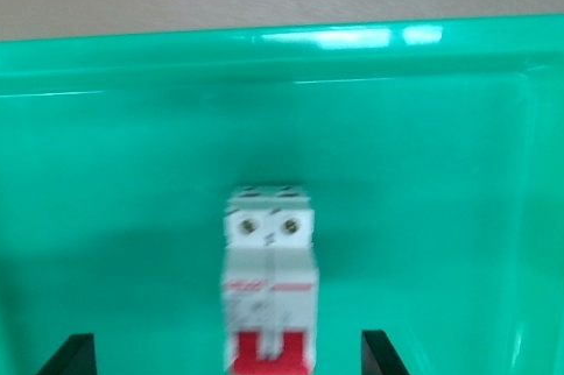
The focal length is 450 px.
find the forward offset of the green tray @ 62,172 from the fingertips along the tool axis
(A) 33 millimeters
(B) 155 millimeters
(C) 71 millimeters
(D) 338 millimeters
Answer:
C
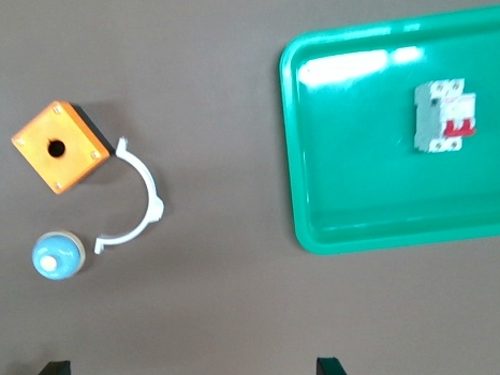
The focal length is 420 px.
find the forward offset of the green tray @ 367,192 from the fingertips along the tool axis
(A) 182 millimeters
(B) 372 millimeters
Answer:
B
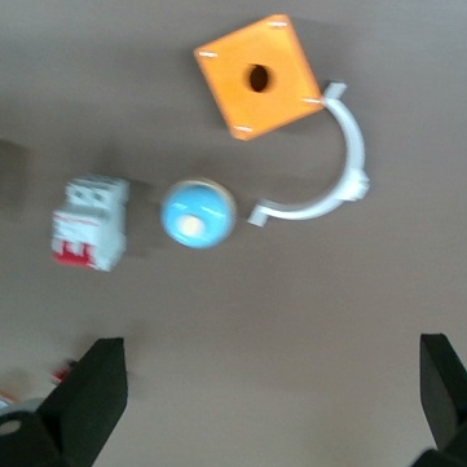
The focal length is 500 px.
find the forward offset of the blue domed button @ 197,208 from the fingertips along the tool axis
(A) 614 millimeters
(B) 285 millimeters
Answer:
B
